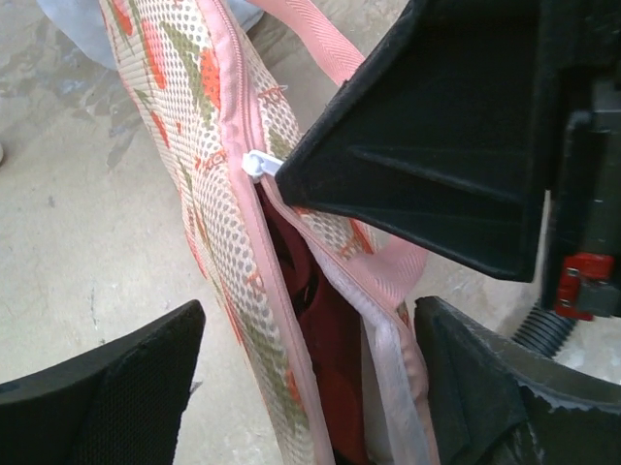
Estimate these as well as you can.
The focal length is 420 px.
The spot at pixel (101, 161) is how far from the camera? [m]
0.344 meters.
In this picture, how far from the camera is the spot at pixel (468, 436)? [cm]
10.4 centimeters.
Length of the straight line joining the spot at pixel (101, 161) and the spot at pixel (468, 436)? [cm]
33.5 centimeters.
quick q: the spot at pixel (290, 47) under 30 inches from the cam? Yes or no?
Yes.
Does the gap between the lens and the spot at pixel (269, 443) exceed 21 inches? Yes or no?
No.
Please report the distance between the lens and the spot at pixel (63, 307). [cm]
31.2 centimeters.
